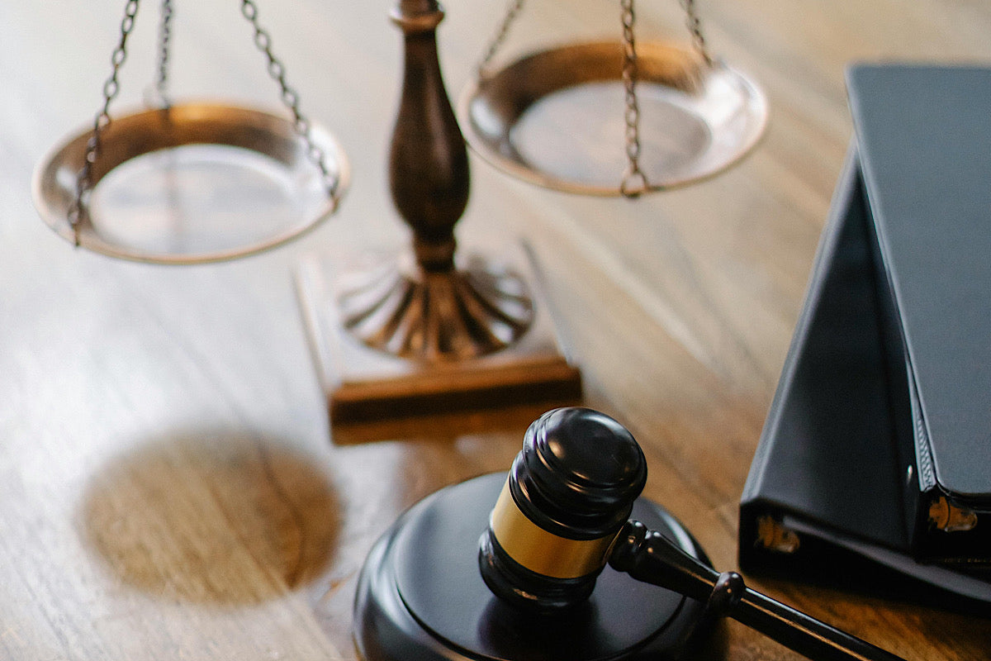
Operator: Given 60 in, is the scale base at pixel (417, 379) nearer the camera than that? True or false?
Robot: true
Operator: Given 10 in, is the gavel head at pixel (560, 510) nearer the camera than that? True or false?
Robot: false
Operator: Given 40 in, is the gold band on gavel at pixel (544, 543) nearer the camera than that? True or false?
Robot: true
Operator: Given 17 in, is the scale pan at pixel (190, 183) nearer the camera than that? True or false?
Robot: false
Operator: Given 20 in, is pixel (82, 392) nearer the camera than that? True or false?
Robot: false
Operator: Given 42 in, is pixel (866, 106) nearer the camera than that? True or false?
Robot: true
